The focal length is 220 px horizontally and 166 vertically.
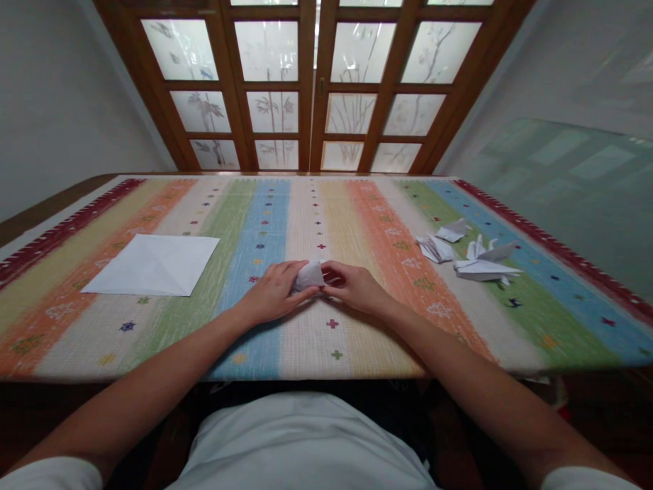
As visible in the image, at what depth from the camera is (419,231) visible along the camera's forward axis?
2.051ft

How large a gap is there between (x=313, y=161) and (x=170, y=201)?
73.83 inches

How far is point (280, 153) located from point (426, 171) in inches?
58.59

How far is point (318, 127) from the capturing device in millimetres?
1998

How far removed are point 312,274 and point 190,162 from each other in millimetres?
2454

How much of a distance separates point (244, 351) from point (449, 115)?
2469mm

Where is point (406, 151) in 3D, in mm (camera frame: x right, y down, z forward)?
(744, -1182, 2247)

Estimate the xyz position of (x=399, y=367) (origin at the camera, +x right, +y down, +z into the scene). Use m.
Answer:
(0.105, 0.240, 0.336)

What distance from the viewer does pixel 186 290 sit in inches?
15.44

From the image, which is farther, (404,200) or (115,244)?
(404,200)

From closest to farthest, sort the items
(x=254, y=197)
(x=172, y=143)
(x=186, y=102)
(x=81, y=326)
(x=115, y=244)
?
(x=81, y=326), (x=115, y=244), (x=254, y=197), (x=186, y=102), (x=172, y=143)

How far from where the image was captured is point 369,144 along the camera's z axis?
7.098 ft

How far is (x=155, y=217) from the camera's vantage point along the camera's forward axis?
579 mm

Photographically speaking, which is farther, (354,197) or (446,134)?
(446,134)

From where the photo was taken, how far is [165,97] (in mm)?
1621

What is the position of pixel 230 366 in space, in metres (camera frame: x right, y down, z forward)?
(-0.141, 0.236, 0.303)

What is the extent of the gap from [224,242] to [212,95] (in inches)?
80.50

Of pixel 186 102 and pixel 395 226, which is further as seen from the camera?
pixel 186 102

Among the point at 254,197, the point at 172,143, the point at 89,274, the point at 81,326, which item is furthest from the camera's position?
the point at 172,143

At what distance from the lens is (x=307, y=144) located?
2.096m

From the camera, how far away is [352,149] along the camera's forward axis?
7.174 feet

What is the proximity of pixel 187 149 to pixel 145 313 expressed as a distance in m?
2.335

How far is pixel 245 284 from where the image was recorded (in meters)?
0.426
